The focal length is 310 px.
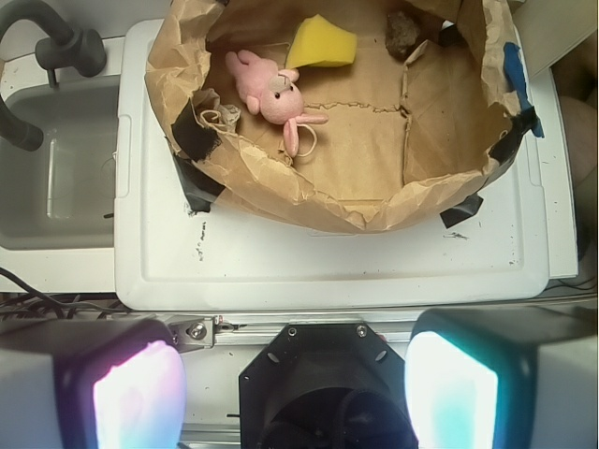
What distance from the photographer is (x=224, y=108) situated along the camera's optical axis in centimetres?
28.0

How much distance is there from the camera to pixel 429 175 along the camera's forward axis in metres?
0.276

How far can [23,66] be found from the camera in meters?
0.338

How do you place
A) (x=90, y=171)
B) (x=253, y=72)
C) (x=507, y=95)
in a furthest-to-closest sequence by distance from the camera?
(x=90, y=171) > (x=253, y=72) > (x=507, y=95)

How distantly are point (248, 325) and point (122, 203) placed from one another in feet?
0.546

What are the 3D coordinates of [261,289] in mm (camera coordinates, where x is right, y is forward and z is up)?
(-21, 279, -54)

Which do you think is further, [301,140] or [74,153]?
[74,153]

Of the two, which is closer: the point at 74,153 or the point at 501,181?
the point at 501,181

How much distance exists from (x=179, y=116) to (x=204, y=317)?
7.06 inches

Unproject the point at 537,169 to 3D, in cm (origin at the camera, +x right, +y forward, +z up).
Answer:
(24.6, 28.2, 5.8)

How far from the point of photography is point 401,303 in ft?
0.899

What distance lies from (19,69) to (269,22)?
0.313 meters

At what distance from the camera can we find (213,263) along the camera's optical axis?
28.3cm

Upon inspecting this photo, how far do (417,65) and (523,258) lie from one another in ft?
0.683

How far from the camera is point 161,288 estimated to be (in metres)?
0.283

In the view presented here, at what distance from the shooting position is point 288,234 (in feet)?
0.926

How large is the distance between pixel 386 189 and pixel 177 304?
0.218 meters

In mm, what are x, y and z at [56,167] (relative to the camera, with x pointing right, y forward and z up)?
(-299, 387, 81)

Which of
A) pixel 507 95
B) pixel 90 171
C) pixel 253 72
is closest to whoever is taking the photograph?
pixel 507 95

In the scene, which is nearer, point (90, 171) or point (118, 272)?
point (118, 272)

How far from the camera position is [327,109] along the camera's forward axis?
0.289 metres

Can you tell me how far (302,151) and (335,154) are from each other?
1.20 inches

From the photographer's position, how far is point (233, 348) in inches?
11.21
